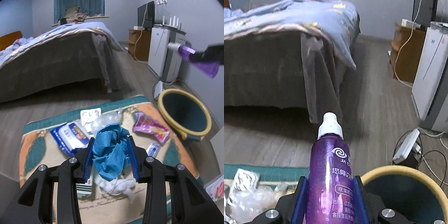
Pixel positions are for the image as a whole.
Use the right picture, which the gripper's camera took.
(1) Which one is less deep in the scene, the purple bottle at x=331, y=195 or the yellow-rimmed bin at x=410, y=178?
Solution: purple bottle
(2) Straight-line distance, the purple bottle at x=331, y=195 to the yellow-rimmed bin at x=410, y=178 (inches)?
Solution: 14.1
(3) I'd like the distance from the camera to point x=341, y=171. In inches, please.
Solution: 4.3
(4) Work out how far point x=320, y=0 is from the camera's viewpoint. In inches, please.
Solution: 66.9
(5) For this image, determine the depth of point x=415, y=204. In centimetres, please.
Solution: 38.3
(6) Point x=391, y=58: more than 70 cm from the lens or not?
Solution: Yes.
